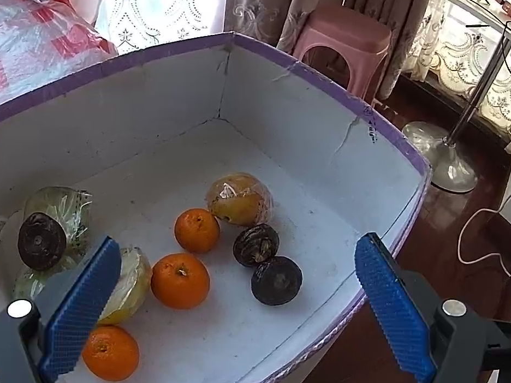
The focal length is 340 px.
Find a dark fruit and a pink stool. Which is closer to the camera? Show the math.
Dark fruit: at (275, 283), depth: about 24.5 cm
Pink stool: at (361, 39), depth: about 97.3 cm
Compare the depths: 24.5 < 97.3
Answer: dark fruit
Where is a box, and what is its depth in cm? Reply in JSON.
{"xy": [142, 130], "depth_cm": 33.7}
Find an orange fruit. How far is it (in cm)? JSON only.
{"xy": [182, 280], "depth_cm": 22.3}
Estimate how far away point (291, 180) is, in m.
0.35
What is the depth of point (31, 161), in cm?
25.7
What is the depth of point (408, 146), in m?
0.25
